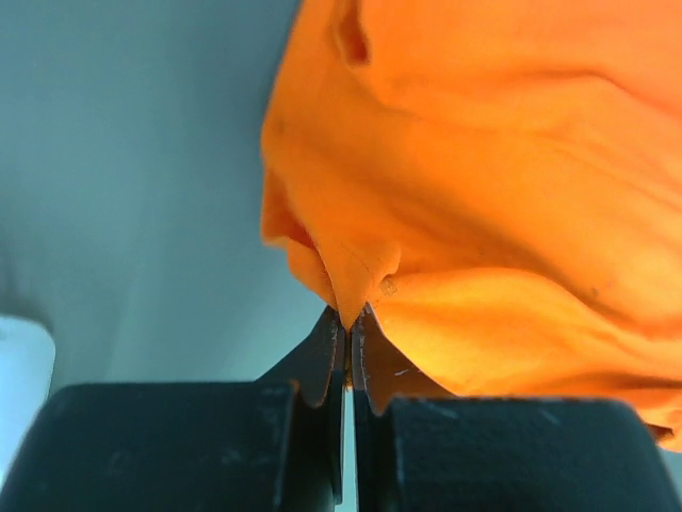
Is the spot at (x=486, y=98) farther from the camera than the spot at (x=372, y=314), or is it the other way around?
the spot at (x=486, y=98)
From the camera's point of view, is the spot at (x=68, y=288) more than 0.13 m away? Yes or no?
yes
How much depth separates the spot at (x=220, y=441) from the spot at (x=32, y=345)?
0.179 m
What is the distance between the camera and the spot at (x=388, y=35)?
0.167 m
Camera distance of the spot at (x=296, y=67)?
0.174 m
